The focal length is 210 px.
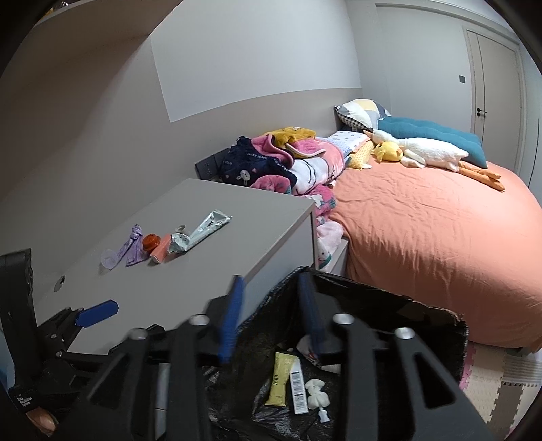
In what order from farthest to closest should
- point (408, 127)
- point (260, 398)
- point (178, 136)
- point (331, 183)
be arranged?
point (408, 127) > point (331, 183) > point (178, 136) > point (260, 398)

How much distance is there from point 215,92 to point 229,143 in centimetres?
23.2

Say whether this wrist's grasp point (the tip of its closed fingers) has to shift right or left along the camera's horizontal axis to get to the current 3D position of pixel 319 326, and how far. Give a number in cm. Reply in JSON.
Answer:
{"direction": "right", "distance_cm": 1.7}

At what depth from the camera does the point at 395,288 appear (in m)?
0.709

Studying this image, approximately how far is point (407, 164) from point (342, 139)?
0.506 m

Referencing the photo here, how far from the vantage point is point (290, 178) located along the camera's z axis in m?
0.684

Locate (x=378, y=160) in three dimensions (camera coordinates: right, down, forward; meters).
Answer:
(0.719, -0.453, 1.226)

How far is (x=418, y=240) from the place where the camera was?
2.172 feet

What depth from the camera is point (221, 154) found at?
0.792 m

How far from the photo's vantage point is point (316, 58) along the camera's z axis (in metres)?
1.166

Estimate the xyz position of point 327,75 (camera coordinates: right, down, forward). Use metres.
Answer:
(0.461, -1.269, 1.347)

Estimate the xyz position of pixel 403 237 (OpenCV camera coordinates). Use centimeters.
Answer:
(50.6, 3.8, 69.0)

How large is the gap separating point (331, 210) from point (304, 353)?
0.590 m

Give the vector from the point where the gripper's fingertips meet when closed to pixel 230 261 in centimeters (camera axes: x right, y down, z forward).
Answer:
(-6.9, 1.8, 20.4)

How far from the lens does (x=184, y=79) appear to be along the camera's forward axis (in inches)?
21.81

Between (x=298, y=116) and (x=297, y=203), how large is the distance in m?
0.965

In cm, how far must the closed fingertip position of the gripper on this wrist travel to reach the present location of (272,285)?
26.4

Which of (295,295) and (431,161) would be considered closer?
(295,295)

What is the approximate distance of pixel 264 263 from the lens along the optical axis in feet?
1.115

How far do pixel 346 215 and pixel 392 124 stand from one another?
1267mm

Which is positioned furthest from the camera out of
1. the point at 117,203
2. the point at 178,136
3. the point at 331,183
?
the point at 331,183

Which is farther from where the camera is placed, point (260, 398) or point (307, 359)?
point (307, 359)

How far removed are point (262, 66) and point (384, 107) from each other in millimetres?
2116

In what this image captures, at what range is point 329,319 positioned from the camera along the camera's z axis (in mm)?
77

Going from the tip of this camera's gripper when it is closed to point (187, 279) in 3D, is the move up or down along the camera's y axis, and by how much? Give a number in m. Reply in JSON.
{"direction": "down", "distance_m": 0.048}

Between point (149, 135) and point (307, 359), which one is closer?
point (307, 359)

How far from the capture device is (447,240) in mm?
609
